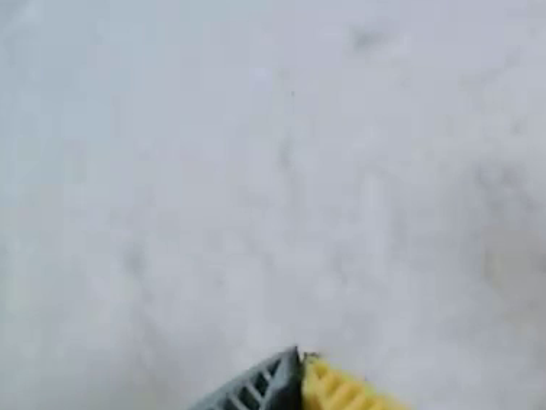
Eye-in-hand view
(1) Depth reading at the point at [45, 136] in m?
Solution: 0.238
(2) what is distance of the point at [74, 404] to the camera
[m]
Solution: 0.185
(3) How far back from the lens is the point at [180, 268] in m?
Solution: 0.204
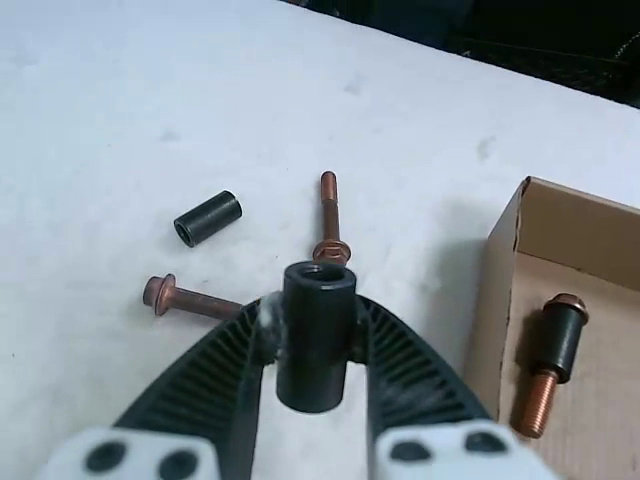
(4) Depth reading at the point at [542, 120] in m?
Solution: 0.394
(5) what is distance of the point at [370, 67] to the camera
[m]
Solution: 0.417
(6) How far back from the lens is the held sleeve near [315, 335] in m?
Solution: 0.119
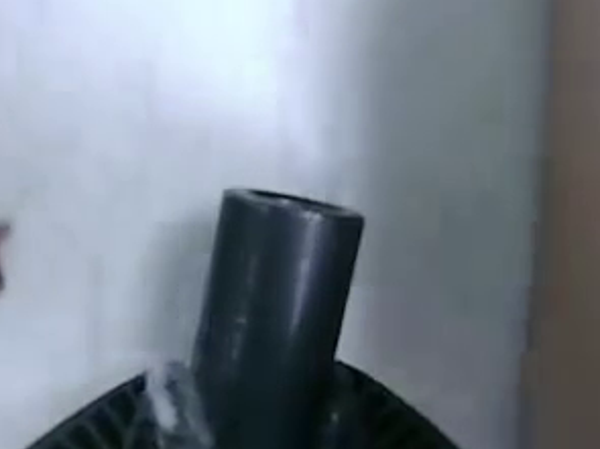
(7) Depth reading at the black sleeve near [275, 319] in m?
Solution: 0.114
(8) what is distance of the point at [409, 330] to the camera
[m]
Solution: 0.135
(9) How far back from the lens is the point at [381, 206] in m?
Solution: 0.132
